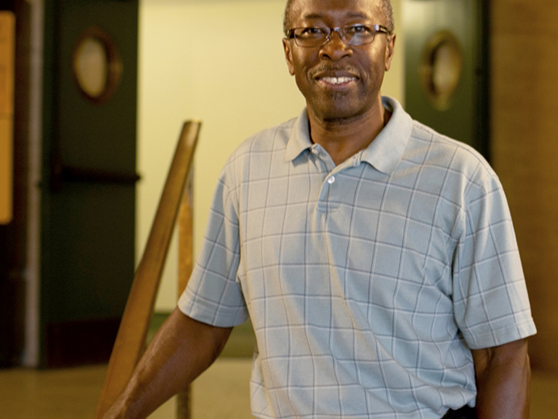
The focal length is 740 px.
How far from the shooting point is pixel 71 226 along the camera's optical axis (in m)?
4.23

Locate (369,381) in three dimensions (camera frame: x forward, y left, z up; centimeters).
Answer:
(112, -14, -26)

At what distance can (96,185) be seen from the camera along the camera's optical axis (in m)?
4.34

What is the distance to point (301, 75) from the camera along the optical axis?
3.98 feet

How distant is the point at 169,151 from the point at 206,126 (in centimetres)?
46

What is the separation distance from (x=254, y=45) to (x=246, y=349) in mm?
3582

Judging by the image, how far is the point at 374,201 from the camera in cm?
116

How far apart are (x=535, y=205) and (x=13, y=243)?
3.09m

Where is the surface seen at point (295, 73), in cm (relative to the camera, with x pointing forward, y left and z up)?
(123, -3, 23)

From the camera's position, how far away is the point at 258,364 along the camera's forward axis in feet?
4.11

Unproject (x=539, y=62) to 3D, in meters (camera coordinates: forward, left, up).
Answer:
(4.44, -1.55, 0.88)

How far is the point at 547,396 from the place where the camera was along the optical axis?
3643 millimetres

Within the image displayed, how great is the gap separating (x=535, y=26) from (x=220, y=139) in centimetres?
363

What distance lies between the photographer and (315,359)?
115 centimetres

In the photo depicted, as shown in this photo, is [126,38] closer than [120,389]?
No

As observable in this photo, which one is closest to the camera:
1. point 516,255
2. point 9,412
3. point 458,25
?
point 516,255

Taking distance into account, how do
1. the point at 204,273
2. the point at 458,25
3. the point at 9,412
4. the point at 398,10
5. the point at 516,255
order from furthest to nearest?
the point at 398,10 → the point at 458,25 → the point at 9,412 → the point at 204,273 → the point at 516,255

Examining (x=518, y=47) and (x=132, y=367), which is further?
(x=518, y=47)

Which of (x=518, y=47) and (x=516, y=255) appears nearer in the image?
(x=516, y=255)

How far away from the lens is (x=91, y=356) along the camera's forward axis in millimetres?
4307

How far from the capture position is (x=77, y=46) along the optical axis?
14.1 feet

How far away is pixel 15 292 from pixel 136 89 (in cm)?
142
